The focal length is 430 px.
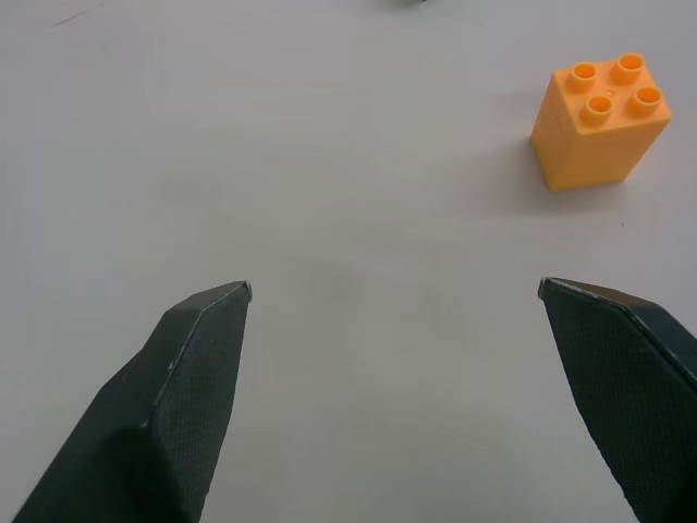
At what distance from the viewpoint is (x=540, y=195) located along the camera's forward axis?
0.163 m

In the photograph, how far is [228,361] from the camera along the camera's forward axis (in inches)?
3.26

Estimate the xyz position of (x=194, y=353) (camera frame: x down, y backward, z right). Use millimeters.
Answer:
(14, -67, -24)

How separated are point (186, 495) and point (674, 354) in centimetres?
7.4

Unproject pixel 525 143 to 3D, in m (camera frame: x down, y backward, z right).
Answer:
(-0.049, -0.175, 0.073)

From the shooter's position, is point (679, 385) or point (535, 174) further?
point (535, 174)

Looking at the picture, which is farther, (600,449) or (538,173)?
(538,173)

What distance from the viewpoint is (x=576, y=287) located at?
88 mm

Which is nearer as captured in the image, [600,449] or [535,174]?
[600,449]

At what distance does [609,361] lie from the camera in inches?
2.89

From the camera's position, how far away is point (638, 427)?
0.066 metres

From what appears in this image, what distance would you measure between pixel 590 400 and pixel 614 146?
0.344ft

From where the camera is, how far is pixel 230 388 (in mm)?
83

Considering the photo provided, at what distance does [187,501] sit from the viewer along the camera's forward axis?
0.204 feet

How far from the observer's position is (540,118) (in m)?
0.166

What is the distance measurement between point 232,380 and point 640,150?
152 mm

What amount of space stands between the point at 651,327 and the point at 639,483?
24 mm

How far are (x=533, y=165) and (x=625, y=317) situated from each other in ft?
0.373

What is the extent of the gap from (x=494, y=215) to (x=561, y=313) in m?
0.078

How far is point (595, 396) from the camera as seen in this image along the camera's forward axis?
77mm

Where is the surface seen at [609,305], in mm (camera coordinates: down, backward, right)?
(8, -75, 46)
